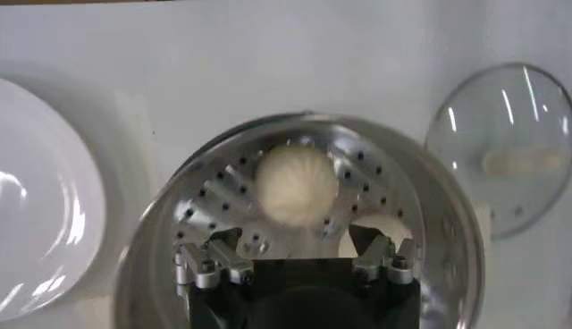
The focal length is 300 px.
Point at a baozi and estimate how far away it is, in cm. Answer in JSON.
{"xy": [296, 184], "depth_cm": 24.0}
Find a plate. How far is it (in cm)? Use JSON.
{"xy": [44, 223], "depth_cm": 37.3}
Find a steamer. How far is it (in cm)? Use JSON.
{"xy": [430, 193], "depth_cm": 27.5}
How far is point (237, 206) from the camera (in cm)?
27.9
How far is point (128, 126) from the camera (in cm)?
38.3
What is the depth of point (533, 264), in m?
0.553
